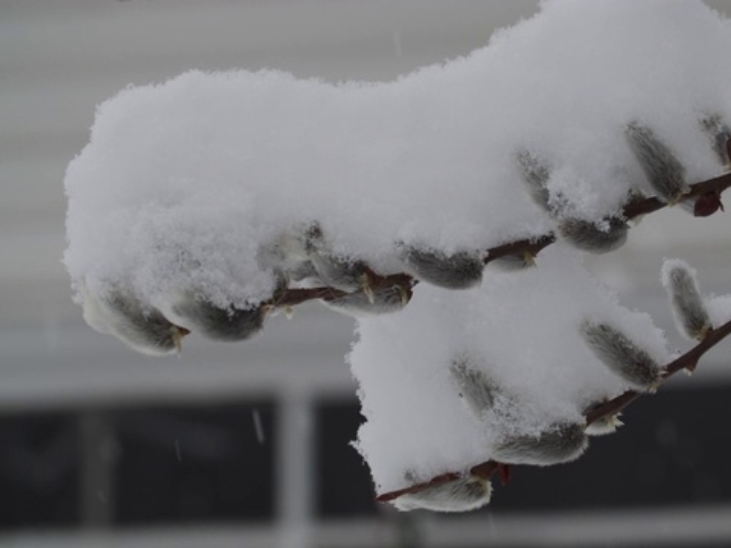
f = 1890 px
the flower bud located at (131, 321) size along longest axis: 3.8 cm
the flower bud located at (131, 321) breadth: 1.4 cm
